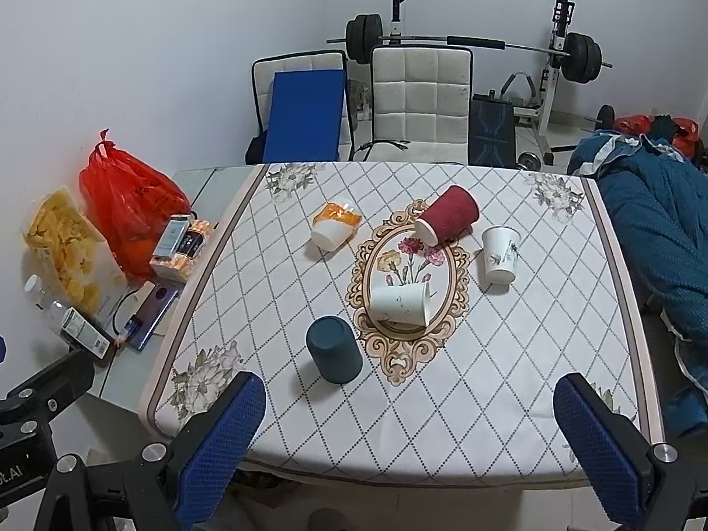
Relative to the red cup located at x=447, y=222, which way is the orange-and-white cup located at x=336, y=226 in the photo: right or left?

Left

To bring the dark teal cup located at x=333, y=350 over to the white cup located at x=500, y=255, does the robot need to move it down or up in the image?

Up

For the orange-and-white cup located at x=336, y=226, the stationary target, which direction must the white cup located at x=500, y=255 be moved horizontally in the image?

Left

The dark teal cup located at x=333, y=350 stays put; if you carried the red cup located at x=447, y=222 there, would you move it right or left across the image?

Left

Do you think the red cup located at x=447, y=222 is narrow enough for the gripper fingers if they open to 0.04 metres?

No

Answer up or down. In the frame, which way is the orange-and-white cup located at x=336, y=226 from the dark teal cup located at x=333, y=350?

Up

